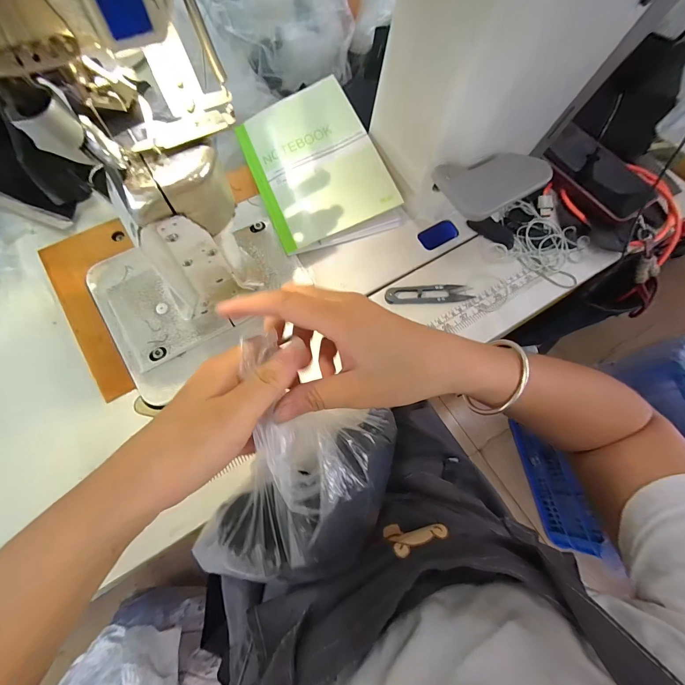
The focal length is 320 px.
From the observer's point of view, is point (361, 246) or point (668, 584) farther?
point (361, 246)

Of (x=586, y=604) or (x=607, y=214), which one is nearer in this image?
(x=586, y=604)

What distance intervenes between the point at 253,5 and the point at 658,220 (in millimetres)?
581

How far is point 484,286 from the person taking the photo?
15.14 inches

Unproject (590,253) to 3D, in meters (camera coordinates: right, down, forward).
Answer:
(0.304, -0.109, 0.397)

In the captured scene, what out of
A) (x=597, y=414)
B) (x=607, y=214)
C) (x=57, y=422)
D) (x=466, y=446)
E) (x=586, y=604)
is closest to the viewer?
(x=586, y=604)

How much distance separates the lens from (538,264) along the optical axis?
15.53 inches

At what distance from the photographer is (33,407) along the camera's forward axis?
12.82 inches

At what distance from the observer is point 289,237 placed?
0.37 metres

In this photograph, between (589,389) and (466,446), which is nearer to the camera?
(589,389)

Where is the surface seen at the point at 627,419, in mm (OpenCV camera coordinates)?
(224, 61, 255)

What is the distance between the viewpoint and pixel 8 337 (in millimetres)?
347

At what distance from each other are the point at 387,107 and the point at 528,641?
0.45 m

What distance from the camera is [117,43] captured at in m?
0.12

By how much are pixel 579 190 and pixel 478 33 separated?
0.27m

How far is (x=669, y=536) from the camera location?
19.0cm

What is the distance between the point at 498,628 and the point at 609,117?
0.59m

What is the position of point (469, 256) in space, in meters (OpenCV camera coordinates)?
(0.157, -0.106, 0.401)

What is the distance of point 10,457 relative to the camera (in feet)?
1.05

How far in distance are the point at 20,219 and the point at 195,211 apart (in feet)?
1.17

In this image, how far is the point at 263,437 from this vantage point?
18.8 centimetres

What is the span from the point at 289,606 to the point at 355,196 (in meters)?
0.41

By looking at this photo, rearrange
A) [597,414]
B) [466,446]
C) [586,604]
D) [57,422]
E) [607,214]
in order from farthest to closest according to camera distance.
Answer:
[466,446] → [607,214] → [57,422] → [597,414] → [586,604]
